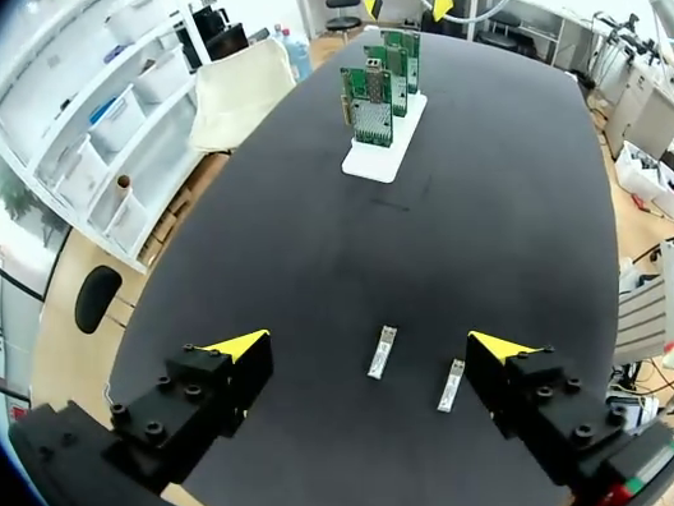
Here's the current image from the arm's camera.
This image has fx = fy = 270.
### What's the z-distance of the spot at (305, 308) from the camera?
0.307 meters

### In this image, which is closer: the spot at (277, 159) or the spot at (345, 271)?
the spot at (345, 271)

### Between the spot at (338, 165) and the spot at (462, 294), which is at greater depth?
the spot at (338, 165)

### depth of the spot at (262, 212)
0.379 meters

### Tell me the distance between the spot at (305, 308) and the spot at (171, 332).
0.209 meters

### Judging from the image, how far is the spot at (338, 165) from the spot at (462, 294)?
0.256 meters

